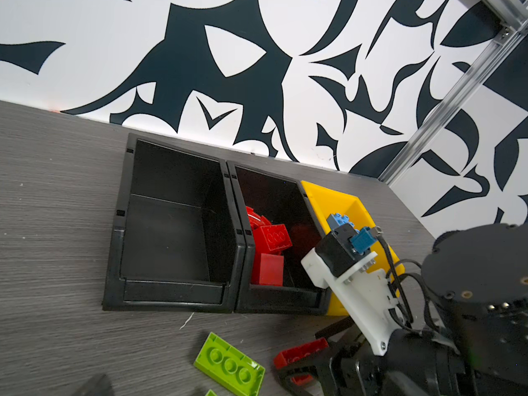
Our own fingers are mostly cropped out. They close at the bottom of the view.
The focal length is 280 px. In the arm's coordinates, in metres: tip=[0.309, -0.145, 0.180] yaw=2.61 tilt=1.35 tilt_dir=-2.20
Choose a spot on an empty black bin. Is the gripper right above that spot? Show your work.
Empty black bin: pixel (172, 235)
Spot straight below the gripper: below the image
Gap right in the image ≈ -0.029 m
Gap up in the image ≈ 0.230 m
Image right, in the arm's axes = (cos(yaw), sin(yaw)) = (cos(2.61), sin(2.61)) = (-0.862, 0.507)
Image up, in the arm's axes = (-sin(yaw), cos(yaw)) = (-0.507, -0.862)
Move = gap right * image right + gap up * image up = -0.029 * (-0.862, 0.507) + 0.230 * (-0.507, -0.862) = (-0.092, -0.213) m
New position = tip + move = (0.309, -0.145) + (-0.092, -0.213) = (0.217, -0.358) m
Distance to move = sqrt((-0.092)^2 + (-0.213)^2) = 0.232 m
Lined up (within 0.02 m)? 0.232 >= 0.02, so no
